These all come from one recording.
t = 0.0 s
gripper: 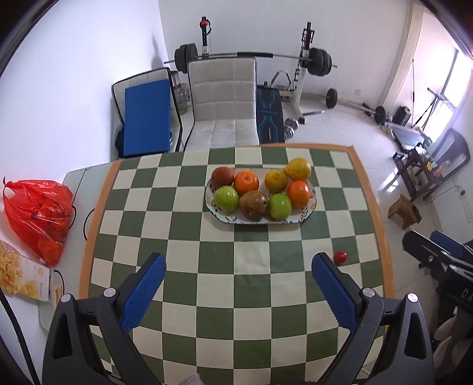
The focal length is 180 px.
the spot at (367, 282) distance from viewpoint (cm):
33.6
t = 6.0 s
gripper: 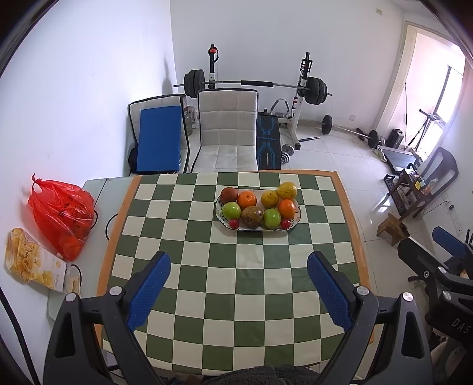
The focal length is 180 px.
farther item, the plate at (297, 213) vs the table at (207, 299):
plate
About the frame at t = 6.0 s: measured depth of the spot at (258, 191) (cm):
61.8
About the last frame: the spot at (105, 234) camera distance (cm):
52.0
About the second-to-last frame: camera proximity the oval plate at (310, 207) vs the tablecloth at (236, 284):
tablecloth
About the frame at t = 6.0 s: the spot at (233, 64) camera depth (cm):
164.7
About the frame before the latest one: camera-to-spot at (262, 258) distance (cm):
38.5
